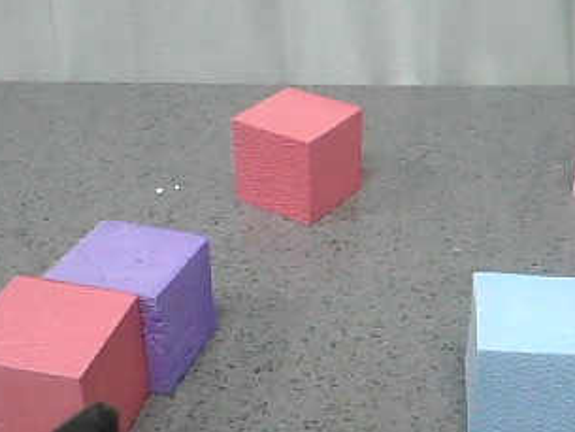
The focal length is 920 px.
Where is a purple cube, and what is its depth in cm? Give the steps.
Location: (161, 265)
Opposite edges: (96, 225), (205, 343)
Size in pixels = √((205 - 96)² + (343 - 225)²) = 161 px
Real size ≈ 8.3 cm
Distance from the camera = focal length · real size / size in pixels = 920 · 8.3 / 161 = 47.4 cm
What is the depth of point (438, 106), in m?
0.762
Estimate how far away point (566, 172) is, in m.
0.670
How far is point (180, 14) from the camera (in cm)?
75.9
